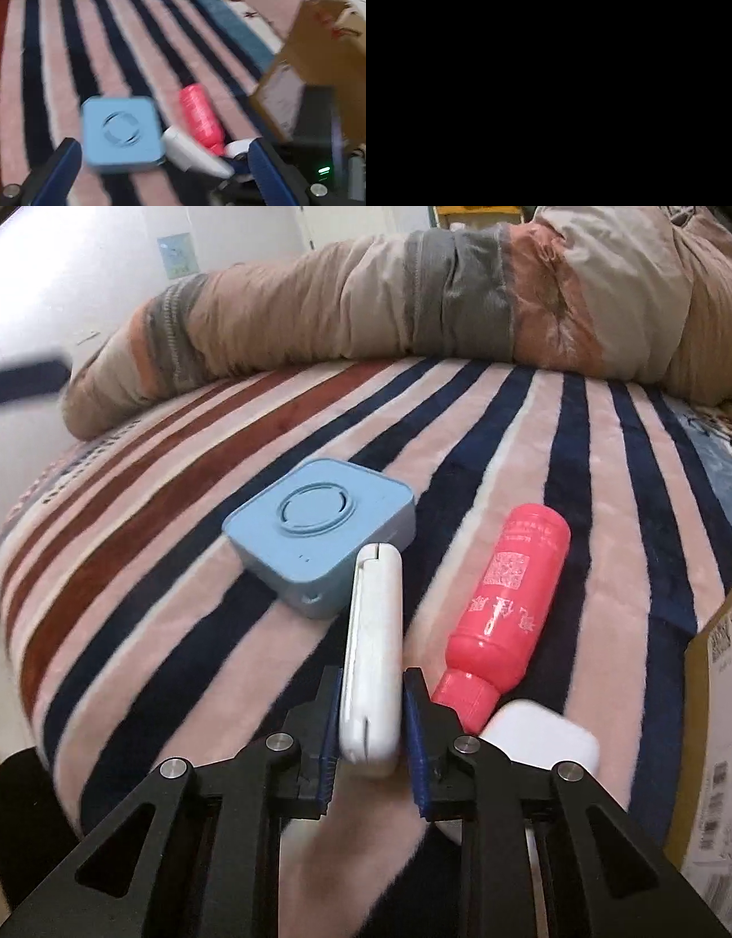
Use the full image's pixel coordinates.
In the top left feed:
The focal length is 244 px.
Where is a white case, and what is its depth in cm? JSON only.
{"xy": [194, 156], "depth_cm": 24.1}
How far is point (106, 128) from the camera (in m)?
0.24
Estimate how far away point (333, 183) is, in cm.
11.8
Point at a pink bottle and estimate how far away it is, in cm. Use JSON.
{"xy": [200, 120], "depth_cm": 27.5}
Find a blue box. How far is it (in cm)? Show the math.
Pixel: (123, 132)
Opposite edges: (82, 135), (162, 135)
Size in the image = 162 - 82 = 80 px
Actual size ≈ 8.2 cm
Distance = focal length · actual size / size in the image = 244 · 8.2 / 80 = 25.0 cm
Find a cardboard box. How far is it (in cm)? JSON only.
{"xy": [341, 75], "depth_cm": 19.6}
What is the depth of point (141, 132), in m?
0.25
